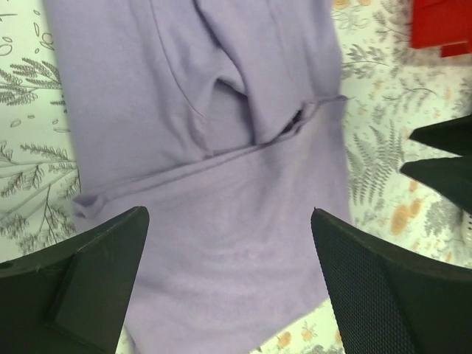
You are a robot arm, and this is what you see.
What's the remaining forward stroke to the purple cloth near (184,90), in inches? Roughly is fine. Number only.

4

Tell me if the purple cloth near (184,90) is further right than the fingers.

no

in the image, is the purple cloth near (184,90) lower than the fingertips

no

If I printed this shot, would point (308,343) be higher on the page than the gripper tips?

no

